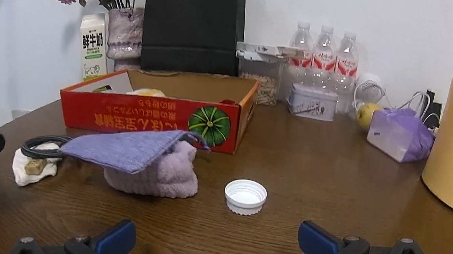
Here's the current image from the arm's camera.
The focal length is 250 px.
**I need the actual distance from the tin at (313, 102) to the purple pouch at (398, 136), not the on-screen one. I need it in centimetres. Number only.**
21.2

**I need the actual distance from the red cardboard box at (149, 122) to the white bottle cap at (246, 196), not the on-screen one. I need it in centimetres. Number only.**
19.9

**I need the actual distance from the lilac towel at (157, 176) to the purple cloth at (123, 149), not the on-screen one. I need it in centimetres. Number only.**
4.1

**Would a ruler show the white bottle cap as wider than 2 cm? Answer yes or no.**
Yes

**How far from the camera would you say the lilac towel is, in centimetres? Number only.**
23.0

